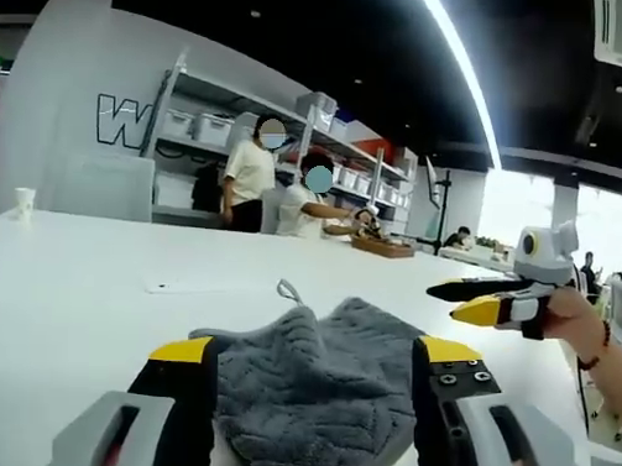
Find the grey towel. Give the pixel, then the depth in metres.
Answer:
(313, 394), 0.149 metres

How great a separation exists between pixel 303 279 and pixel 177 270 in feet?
0.91

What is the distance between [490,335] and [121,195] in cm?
124.6

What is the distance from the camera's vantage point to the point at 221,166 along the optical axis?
2698 mm

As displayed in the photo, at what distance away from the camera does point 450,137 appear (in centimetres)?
417.8

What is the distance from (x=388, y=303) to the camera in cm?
52.5

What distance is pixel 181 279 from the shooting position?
1.349 ft

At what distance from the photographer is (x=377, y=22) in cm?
186.1

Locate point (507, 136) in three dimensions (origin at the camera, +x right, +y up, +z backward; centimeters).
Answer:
(345.0, 165.8, -339.5)

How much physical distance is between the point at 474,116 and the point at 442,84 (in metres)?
1.00

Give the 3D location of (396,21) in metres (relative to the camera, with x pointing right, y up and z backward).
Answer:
(0.815, 1.997, -1.781)

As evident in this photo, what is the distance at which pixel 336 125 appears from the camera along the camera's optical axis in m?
3.07

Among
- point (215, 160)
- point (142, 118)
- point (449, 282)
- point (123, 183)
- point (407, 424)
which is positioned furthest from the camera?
point (215, 160)

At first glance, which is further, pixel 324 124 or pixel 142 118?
pixel 324 124

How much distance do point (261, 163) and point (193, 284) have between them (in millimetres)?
1668

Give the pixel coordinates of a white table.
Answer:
(59, 289)

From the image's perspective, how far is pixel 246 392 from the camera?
5.58 inches

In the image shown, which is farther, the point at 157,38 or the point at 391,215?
the point at 391,215

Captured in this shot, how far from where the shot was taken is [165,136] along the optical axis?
167.8 centimetres
